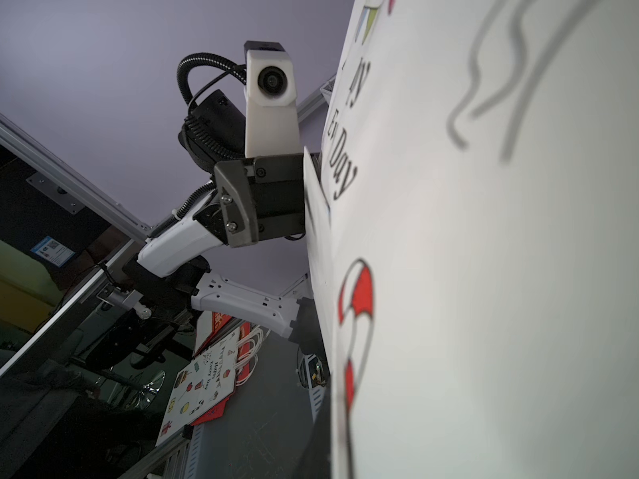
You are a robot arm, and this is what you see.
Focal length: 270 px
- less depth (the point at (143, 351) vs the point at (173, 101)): point at (173, 101)
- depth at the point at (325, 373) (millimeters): 599
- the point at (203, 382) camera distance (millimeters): 845
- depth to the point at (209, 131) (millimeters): 274
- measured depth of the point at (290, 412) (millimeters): 595
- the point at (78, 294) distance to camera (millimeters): 737
